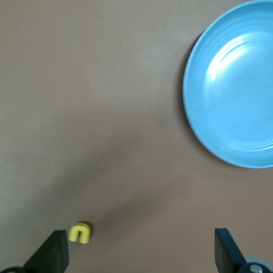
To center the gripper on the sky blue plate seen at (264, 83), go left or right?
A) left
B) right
B

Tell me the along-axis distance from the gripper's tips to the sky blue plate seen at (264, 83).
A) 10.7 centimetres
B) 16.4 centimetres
B

